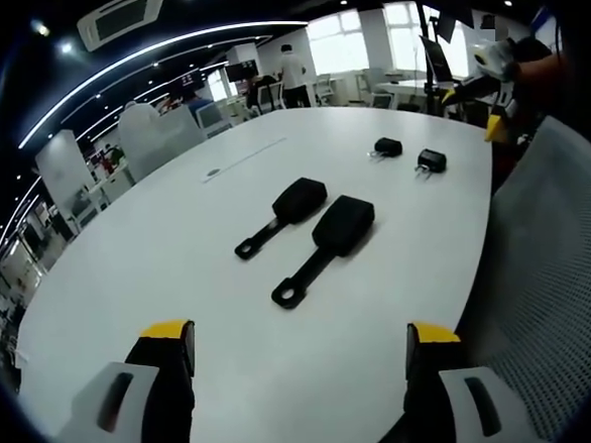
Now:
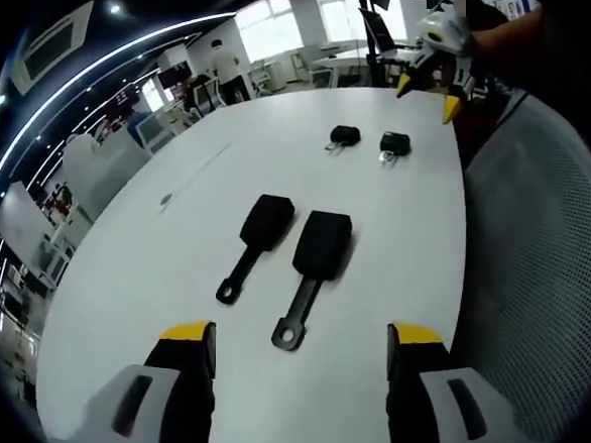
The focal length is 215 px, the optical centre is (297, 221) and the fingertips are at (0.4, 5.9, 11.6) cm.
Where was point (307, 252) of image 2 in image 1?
[328, 228]
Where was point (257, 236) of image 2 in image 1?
[287, 210]
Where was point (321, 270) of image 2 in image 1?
[336, 246]
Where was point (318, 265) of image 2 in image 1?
[334, 241]
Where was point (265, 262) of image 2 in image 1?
[288, 233]
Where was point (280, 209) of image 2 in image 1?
[314, 191]
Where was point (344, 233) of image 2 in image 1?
[366, 219]
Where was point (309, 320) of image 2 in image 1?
[312, 285]
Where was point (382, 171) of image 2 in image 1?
[416, 181]
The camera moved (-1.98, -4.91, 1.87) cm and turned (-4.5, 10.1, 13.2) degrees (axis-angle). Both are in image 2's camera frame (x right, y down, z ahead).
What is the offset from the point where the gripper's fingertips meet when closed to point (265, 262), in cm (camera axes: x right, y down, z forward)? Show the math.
In image 1: (288, 233)
Lens distortion: small
Corrected for the turn = (288, 233) rotated by (4.5, -10.1, -13.2) degrees = (251, 222)
Shift in y = 222 - 262 = -40 px
Pixels from centre = 222 - 221 = 1 px
Depth = (focal length * move down - pixels from centre * move ahead) / shift = (215 * (-4.91) - 1 * 1.87) / (-40) = (-1055.65 - 1.87) / (-40) = -1057.52 / (-40) = 26.4 cm
Right of the camera ≈ -4.0 cm
Down from the camera ≈ 5.2 cm
Offset = (right, down, depth) - fingertips = (-4.0, 5.2, 26.4) - (0.4, 5.9, 11.6) = (-4.4, -0.7, 14.8) cm
Between the fingers? no
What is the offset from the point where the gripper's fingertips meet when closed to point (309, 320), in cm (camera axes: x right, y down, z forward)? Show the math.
In image 1: (312, 285)
Lens distortion: too large to triangulate
Depth ≈ 19.6 cm
Right of the camera ≈ 1.1 cm
Down from the camera ≈ 9.8 cm
Offset = (right, down, depth) - fingertips = (1.1, 9.8, 19.6) - (0.4, 5.9, 11.6) = (0.7, 3.9, 8.0) cm
Between the fingers? no
